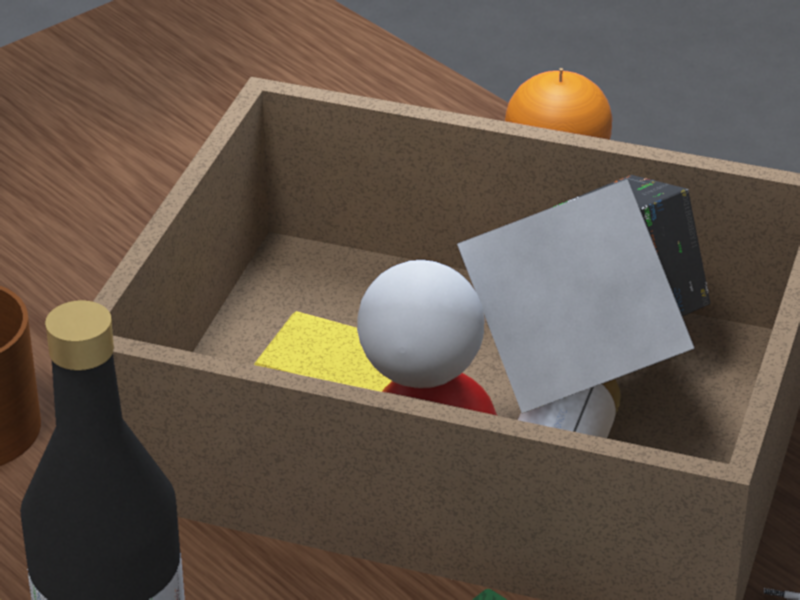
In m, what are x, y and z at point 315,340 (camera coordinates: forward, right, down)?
(1.494, -0.054, 0.026)

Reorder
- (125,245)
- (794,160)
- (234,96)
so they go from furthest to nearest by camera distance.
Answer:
(794,160) > (234,96) > (125,245)

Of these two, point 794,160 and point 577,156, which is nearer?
point 577,156

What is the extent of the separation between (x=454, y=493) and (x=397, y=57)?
58.2 cm

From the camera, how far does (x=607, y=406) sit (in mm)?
1424

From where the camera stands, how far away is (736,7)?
121.36 inches

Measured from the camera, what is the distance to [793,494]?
1424mm

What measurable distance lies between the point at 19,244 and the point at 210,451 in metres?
0.329

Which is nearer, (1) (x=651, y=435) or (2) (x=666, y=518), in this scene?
(2) (x=666, y=518)

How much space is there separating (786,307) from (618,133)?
1.485 meters

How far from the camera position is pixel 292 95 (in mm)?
1558

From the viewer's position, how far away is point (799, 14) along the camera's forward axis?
3068 millimetres

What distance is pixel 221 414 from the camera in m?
1.346

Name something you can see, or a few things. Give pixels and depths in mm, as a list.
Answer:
- tile (575, 296): 1370 mm

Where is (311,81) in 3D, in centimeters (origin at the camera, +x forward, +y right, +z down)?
(179.6, -6.8, -16.8)

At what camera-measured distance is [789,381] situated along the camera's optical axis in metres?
1.378

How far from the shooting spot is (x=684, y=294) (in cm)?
145.5

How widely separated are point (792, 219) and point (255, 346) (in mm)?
357
